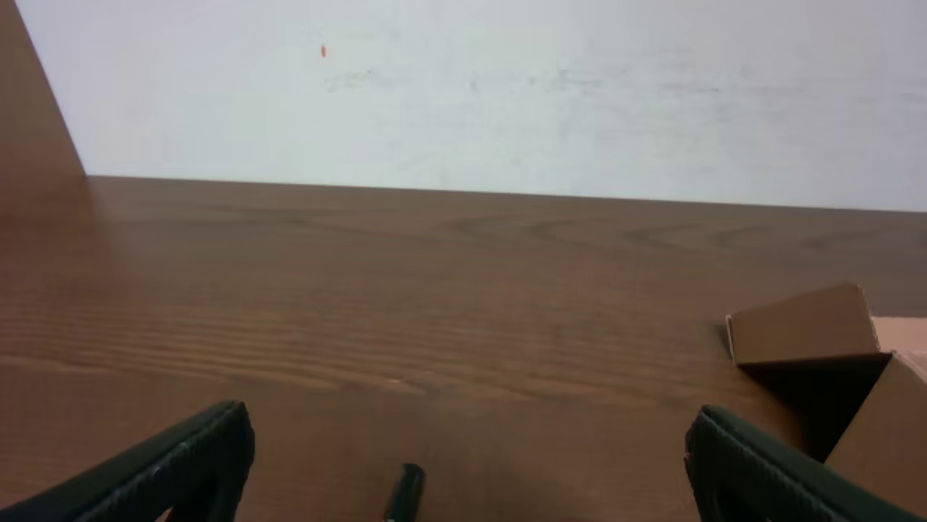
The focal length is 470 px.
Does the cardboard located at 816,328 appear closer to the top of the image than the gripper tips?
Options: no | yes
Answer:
yes
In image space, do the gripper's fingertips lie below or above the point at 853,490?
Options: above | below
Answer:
above
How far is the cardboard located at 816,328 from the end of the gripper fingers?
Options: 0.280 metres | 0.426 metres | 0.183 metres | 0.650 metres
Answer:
0.280 metres
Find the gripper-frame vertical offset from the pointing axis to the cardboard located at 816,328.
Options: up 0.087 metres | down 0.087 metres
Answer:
down 0.087 metres
